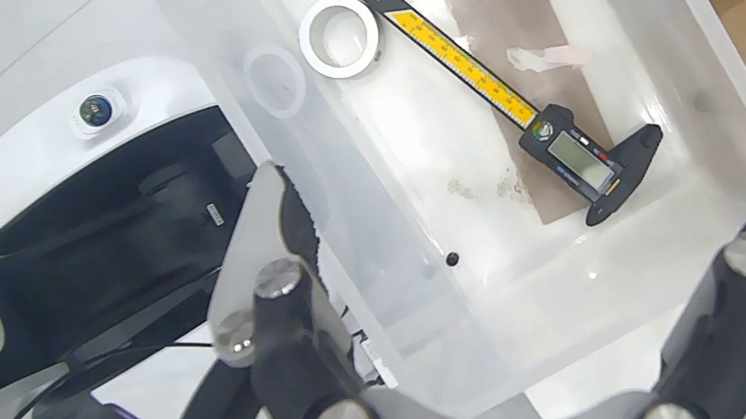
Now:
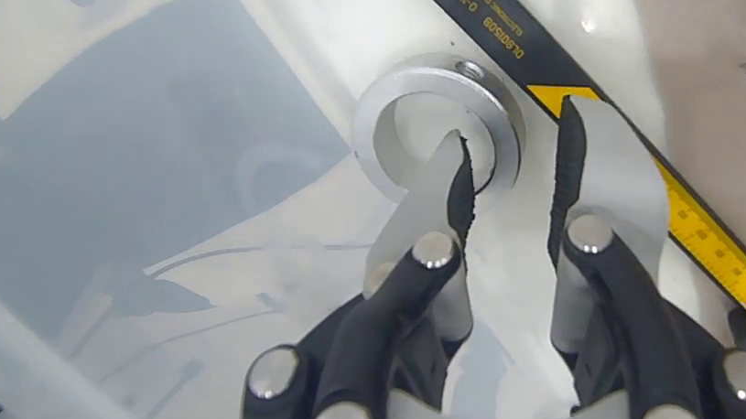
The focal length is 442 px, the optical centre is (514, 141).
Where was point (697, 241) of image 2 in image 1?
[483, 84]
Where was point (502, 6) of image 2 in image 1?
out of view
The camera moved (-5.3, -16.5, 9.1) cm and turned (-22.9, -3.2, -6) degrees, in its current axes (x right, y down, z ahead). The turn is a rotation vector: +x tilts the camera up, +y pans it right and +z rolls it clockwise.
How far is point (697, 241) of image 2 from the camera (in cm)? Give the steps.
Match in image 1: (483, 84)
Lens distortion: small
Corrected for the turn = (483, 84) rotated by (22.9, 3.2, 6) degrees = (523, -118)
Disparity in y = -118 - 241 = -359 px
Pixels from centre = -118 - 141 = -259 px
Depth = (focal length × move down - pixels from centre × move ahead) / disparity = (442 × (-16.5) - (-259) × 9.1) / (-359) = (-7293 - (-2356.9)) / (-359) = -4936.1 / (-359) = 13.7 cm
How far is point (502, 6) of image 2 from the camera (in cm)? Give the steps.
Match in image 1: out of view, so can't triangulate
Depth ≈ 11.1 cm
